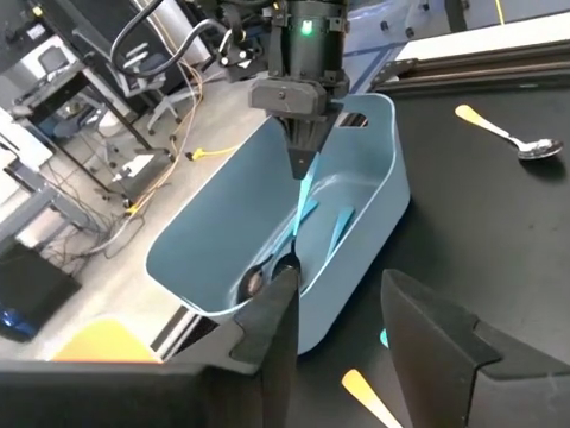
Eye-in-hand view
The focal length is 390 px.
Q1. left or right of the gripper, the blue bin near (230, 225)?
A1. Relative to the gripper, the blue bin near (230, 225) is on the left.

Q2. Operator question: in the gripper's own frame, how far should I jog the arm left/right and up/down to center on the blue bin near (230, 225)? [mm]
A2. The in-plane displacement from the gripper axis to the blue bin near (230, 225) amounts to 99 mm left and 112 mm down.

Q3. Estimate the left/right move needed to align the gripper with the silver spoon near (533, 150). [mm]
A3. Taken left-right from the claw, the silver spoon near (533, 150) is located 224 mm right.

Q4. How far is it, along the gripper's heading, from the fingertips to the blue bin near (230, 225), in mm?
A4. The forward distance from the fingertips along the approach axis to the blue bin near (230, 225) is 337 mm.

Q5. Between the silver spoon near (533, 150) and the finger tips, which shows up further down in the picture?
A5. The finger tips are further down in the picture.

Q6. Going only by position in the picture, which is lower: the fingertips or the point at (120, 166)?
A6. In the picture, the fingertips appear lower than the point at (120, 166).

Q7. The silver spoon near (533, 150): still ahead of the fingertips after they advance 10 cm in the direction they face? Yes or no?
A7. yes

